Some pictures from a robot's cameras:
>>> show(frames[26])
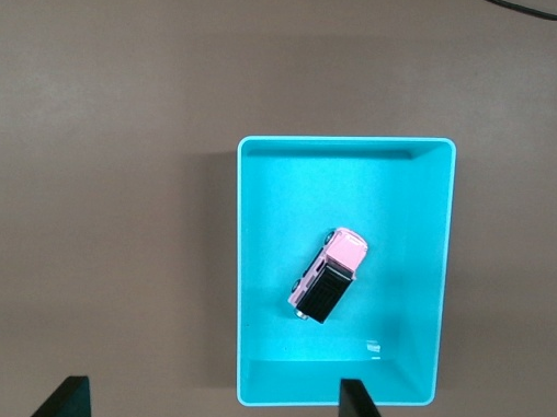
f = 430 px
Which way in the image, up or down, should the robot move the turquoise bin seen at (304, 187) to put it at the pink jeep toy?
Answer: down
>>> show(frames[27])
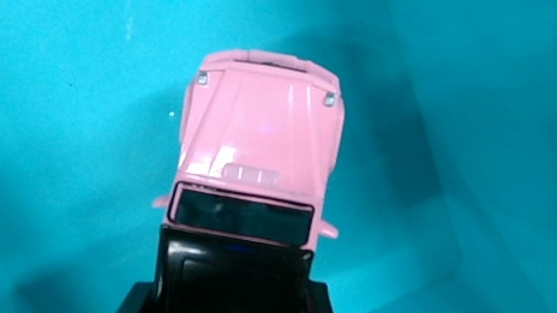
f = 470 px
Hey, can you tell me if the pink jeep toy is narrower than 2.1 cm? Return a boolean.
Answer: False
